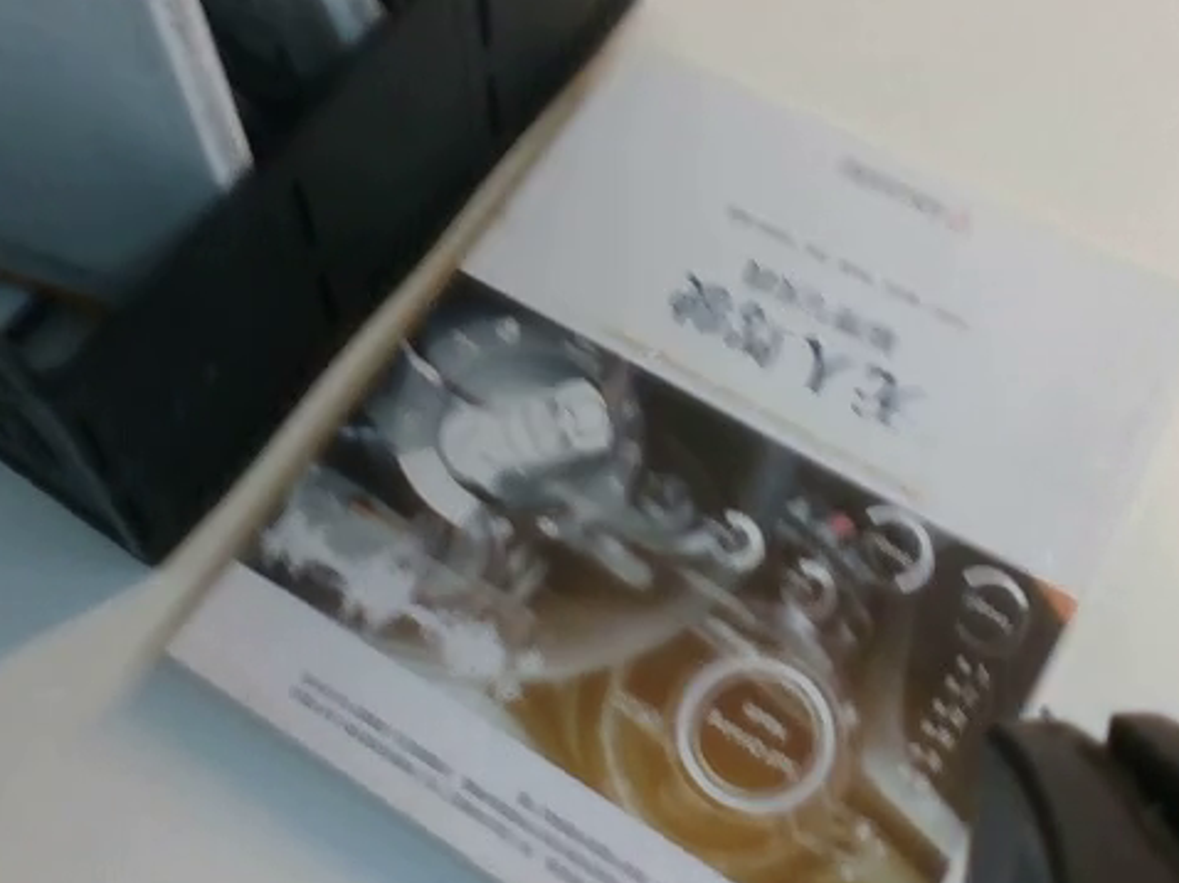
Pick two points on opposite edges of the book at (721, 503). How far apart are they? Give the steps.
Actual size ≈ 18.6 cm
Opposite edges: (434, 303), (1019, 710)
Size in pixels = √((1019 − 434)² + (710 − 303)²) = 713 px
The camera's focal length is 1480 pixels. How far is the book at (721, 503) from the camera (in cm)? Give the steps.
Depth = focal length × actual size ÷ size in pixels = 1480 × 18.6 ÷ 713 = 38.6 cm
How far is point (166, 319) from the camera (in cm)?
34.7
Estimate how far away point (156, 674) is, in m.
0.385
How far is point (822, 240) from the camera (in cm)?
42.3
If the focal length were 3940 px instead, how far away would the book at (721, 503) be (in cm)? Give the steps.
Depth = focal length × actual size ÷ size in pixels = 3940 × 18.6 ÷ 713 = 102.8 cm
